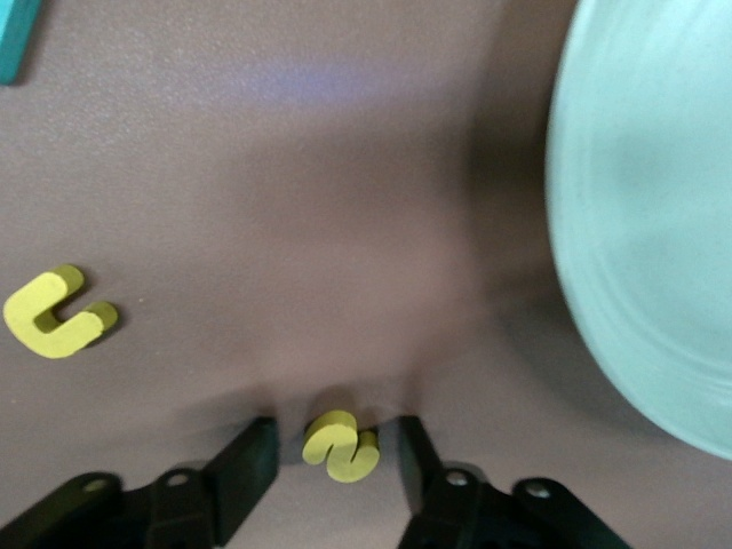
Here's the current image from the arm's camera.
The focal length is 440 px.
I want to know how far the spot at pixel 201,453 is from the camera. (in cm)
15.2 centimetres
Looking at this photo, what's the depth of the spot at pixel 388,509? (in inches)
6.4 inches
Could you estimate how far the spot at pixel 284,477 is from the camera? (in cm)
15.7 centimetres
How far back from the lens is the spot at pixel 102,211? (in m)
0.125 metres
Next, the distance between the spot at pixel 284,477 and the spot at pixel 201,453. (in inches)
1.2 inches
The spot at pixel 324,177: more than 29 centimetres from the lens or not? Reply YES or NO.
NO
